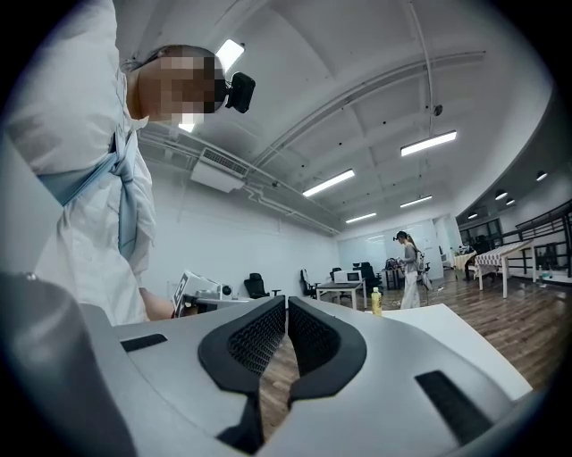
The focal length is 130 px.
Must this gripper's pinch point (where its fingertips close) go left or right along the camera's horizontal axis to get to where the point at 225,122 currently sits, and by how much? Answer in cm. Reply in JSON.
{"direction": "left", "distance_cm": 92.6}

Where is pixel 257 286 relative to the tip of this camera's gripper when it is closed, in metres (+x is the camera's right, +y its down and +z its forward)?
(-0.589, 1.113, 2.508)

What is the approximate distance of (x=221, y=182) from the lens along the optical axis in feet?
7.400

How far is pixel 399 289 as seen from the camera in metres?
3.453

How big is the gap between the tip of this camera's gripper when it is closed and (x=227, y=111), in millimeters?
2357

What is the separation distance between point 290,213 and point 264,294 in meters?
2.024

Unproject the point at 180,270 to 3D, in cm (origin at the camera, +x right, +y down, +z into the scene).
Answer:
(-167.7, 63.9, 174.5)

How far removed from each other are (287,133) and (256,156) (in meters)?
0.801

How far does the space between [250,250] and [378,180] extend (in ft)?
13.408

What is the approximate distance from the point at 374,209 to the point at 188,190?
619.6 cm

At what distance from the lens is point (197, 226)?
2.124m

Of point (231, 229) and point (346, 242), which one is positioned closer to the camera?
point (231, 229)

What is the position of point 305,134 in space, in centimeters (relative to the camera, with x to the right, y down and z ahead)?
(33.8, -176.0, 217.2)

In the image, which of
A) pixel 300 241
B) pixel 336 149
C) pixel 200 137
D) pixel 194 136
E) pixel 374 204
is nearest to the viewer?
pixel 194 136

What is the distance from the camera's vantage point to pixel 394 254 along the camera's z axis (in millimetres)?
4204

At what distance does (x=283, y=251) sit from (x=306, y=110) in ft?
10.094

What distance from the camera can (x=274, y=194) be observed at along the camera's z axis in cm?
360.5

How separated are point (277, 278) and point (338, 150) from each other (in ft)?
10.610

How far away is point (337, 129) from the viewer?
205.3cm

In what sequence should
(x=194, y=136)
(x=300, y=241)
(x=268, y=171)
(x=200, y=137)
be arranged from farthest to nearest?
(x=300, y=241), (x=268, y=171), (x=200, y=137), (x=194, y=136)

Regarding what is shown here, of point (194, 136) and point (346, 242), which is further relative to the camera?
point (346, 242)

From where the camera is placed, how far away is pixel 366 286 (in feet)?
12.756

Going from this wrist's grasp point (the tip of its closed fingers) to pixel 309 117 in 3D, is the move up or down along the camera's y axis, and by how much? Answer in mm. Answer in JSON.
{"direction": "up", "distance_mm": 1678}

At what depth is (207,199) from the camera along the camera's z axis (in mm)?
2353

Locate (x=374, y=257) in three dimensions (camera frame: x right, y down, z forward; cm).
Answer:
(342.7, 110.6, 470.8)

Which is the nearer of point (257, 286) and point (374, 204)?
point (257, 286)

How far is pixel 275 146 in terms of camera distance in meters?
2.060
